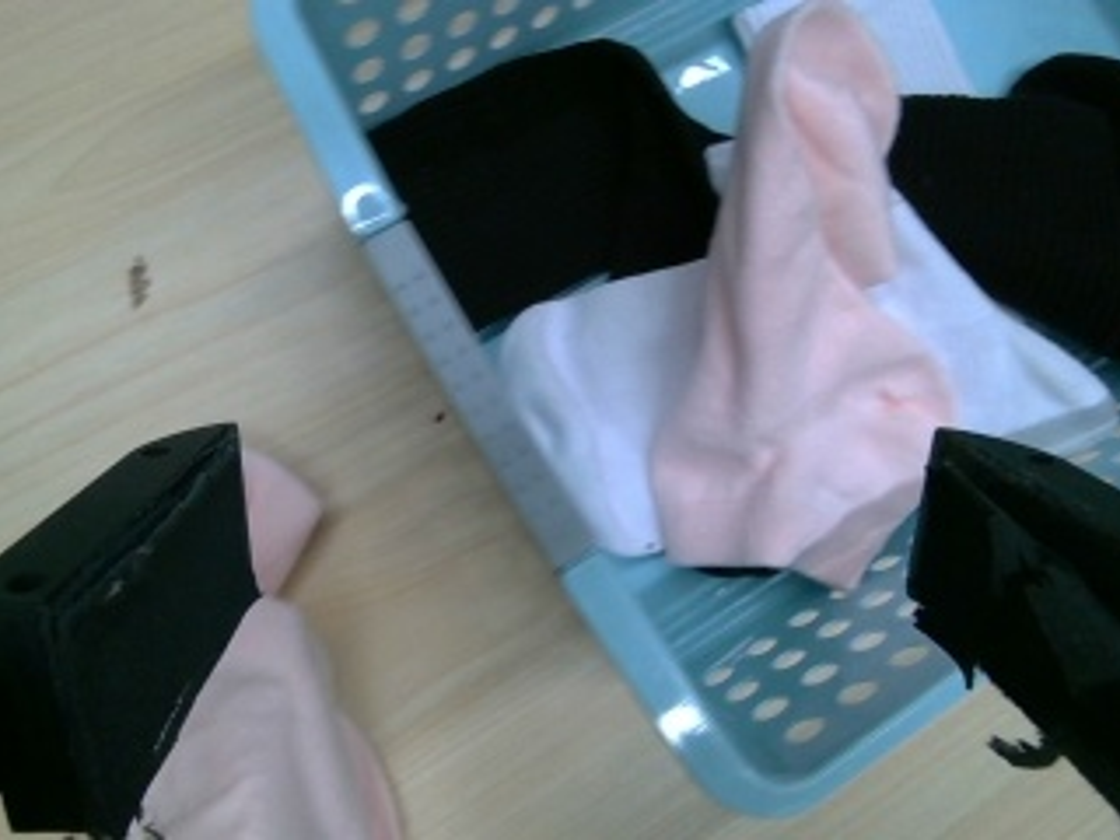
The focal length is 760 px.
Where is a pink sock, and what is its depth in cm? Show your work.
Position in the image: (813, 411)
Opposite edges: (769, 566), (890, 77)
Apparent size = sqrt((890 - 769)^2 + (566 - 77)^2) = 504 px
Physical size: about 13.6 cm
Distance = focal length * physical size / apparent size = 760 * 13.6 / 504 = 20.5 cm
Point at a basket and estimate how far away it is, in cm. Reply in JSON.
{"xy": [785, 673], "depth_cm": 19.5}
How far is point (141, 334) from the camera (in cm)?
23.3
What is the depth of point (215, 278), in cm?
23.7
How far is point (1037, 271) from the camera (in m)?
0.223
